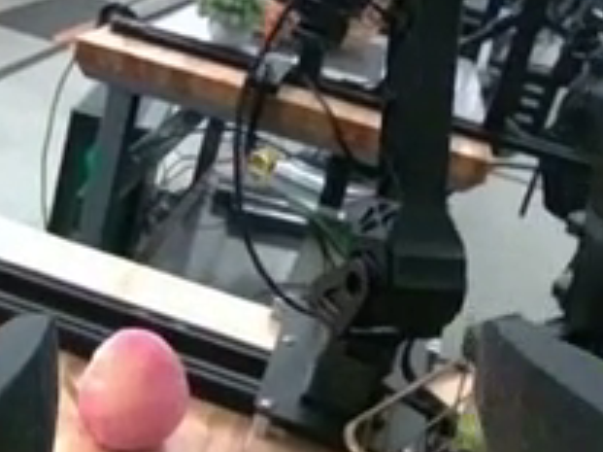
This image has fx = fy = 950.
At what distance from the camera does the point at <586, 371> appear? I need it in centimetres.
I'd estimate 9.3 centimetres.

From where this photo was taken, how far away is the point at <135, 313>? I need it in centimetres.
That's 77.4 centimetres.

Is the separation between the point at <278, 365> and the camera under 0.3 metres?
no

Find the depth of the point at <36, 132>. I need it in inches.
Depth: 142.1 inches.

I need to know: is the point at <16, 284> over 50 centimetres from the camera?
yes

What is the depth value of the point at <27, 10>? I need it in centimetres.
Estimated at 521.3 centimetres.

